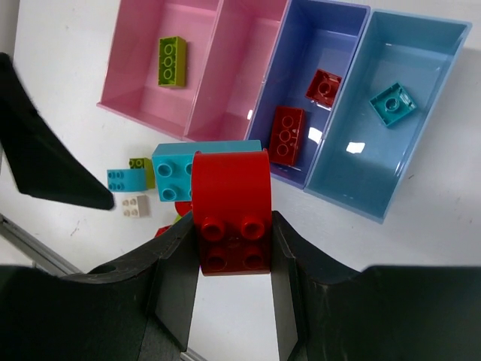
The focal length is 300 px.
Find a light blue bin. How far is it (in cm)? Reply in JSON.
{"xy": [409, 50], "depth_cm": 29.1}
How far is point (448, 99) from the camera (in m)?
0.283
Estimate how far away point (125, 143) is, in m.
0.472
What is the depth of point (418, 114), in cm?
29.1
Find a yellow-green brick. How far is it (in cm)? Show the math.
Pixel: (173, 48)
Opposite edges: (172, 37), (172, 86)
Apparent size = 86 - 37 = 49 px
Actual size ≈ 6.3 cm
Depth = focal length * actual size / apparent size = 300 * 6.3 / 49 = 38.6 cm
